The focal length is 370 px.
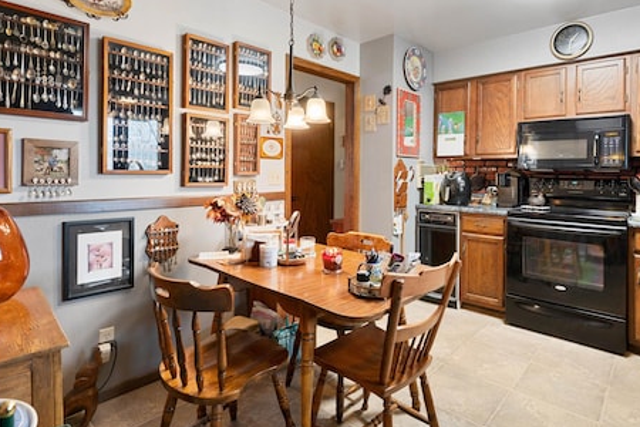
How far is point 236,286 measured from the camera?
2517 millimetres

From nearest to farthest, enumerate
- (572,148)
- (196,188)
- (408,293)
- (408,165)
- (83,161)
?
1. (408,293)
2. (83,161)
3. (196,188)
4. (572,148)
5. (408,165)

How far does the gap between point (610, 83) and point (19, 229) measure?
12.8 ft

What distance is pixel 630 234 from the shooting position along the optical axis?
2.48 meters

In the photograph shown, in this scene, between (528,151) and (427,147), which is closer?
(528,151)

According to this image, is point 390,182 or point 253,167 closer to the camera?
point 253,167

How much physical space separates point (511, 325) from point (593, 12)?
2.61m

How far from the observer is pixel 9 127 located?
1.81 metres

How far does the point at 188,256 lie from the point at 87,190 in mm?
689

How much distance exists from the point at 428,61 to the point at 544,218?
1.93 meters

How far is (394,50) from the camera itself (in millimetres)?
3227

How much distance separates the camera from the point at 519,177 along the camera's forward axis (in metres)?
3.32

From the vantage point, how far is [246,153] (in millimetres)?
2665

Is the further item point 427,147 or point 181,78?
point 427,147

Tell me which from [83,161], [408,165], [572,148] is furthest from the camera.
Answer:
[408,165]

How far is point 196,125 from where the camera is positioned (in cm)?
238

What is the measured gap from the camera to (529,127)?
3.09m

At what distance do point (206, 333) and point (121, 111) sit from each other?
4.80 ft

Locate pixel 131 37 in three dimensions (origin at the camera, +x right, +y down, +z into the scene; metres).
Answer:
(-1.05, -1.00, 2.09)

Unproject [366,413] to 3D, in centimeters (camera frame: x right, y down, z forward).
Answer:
(25, 102, 202)

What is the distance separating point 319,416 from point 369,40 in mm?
3043

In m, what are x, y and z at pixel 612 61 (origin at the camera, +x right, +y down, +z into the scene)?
(2.34, -1.21, 2.69)

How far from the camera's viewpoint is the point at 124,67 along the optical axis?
81.2 inches
